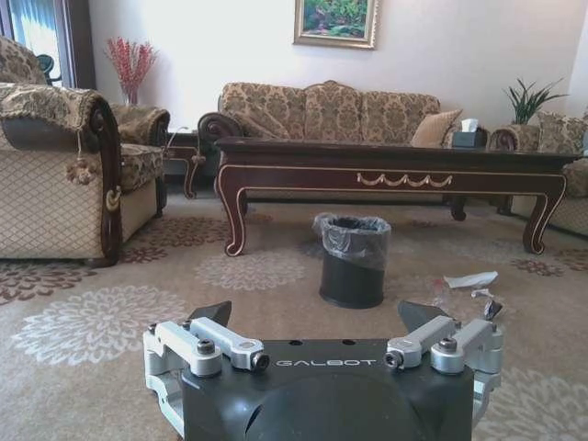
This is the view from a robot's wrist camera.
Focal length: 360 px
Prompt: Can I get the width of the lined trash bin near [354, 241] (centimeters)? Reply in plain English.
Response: The true width of the lined trash bin near [354, 241] is 20.2 cm.

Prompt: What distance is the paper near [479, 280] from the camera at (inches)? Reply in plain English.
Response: The range from the camera to the paper near [479, 280] is 53.3 in.

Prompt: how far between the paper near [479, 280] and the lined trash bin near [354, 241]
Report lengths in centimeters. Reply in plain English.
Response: As the crow flies, the paper near [479, 280] to the lined trash bin near [354, 241] is 57.4 cm.

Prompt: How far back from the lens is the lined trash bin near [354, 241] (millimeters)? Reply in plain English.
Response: The distance from the camera to the lined trash bin near [354, 241] is 1132 mm.

